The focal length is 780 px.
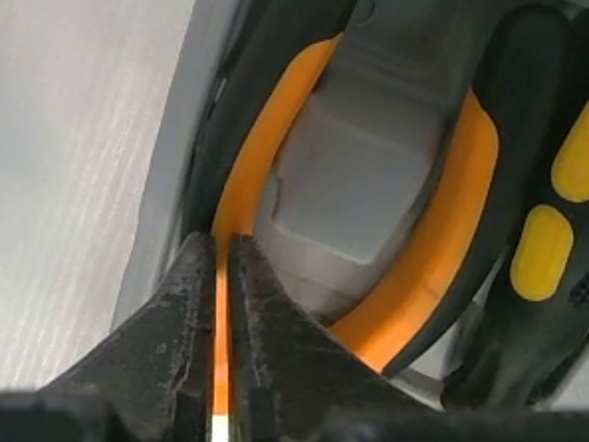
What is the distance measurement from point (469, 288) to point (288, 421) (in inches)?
3.41

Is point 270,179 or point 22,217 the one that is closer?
point 270,179

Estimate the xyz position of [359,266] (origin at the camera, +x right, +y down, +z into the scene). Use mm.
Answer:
(13, 9, 157)

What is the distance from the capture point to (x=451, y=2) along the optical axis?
145 mm

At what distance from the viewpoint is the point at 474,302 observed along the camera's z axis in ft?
0.523

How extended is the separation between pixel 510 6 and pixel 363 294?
6.2 centimetres

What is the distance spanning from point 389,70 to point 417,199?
25 millimetres

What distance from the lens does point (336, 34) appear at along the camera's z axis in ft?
0.431

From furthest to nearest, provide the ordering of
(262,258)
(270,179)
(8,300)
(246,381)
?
1. (8,300)
2. (270,179)
3. (262,258)
4. (246,381)

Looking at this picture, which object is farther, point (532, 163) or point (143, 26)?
point (143, 26)

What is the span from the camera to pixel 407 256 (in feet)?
0.491

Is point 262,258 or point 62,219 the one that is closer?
point 262,258

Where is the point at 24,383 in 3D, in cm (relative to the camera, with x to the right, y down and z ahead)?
(-7.6, 4.6, 21.5)

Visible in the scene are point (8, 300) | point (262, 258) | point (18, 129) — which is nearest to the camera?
point (262, 258)

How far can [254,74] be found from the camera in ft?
0.437

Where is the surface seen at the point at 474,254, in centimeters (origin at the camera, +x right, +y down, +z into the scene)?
(3.3, 0.6, 14.5)

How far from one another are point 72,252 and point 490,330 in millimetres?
103

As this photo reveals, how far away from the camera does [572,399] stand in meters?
0.170

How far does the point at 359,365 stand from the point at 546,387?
3.48 inches

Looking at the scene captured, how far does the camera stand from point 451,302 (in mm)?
149

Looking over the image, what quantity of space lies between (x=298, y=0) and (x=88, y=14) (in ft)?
0.204

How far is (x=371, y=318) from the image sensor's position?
0.502 feet

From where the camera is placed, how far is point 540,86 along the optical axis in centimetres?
13.1
